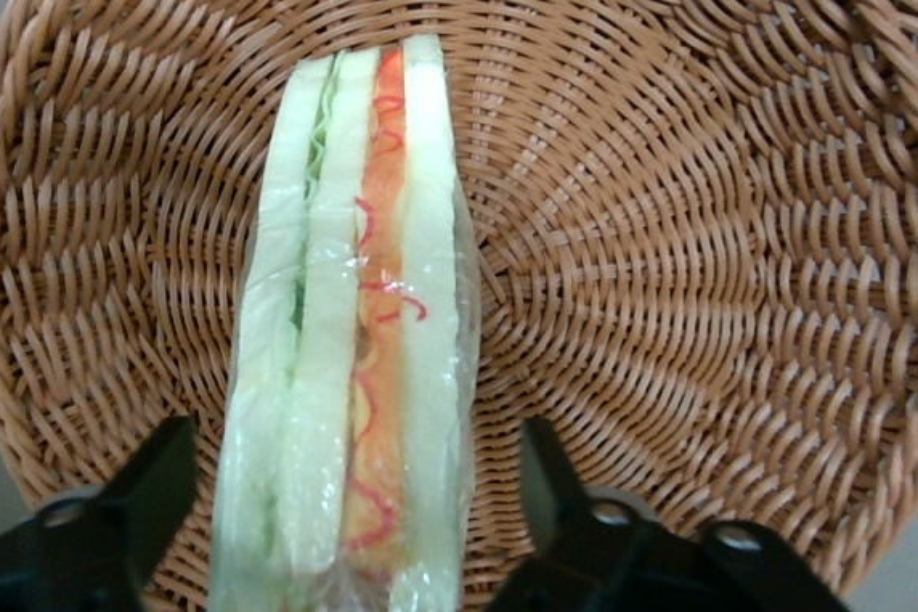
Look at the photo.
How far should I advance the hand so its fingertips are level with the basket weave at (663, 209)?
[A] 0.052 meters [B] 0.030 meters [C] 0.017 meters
[A]
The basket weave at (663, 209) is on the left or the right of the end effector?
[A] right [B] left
[A]
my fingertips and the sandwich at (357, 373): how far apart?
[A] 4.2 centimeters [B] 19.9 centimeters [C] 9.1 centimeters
[A]
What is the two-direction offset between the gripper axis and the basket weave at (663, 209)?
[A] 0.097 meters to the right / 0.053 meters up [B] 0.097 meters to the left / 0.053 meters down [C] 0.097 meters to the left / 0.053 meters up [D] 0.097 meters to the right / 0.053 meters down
[A]
